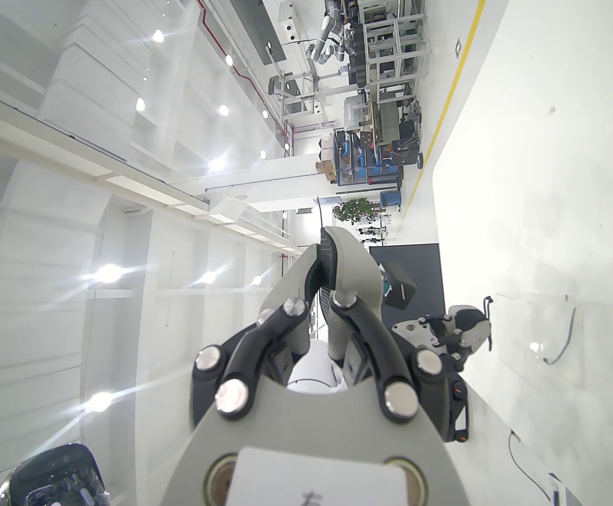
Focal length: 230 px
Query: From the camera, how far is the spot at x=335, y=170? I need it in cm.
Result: ~425.3 cm
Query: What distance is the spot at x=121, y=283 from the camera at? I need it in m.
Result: ~2.770 m
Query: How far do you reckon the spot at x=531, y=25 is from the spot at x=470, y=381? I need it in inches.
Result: ~25.2 in
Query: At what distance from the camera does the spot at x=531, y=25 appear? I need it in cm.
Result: ~24.4 cm
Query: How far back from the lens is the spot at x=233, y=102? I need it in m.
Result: ~4.401 m
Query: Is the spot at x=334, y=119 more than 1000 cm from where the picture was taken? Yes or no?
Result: no
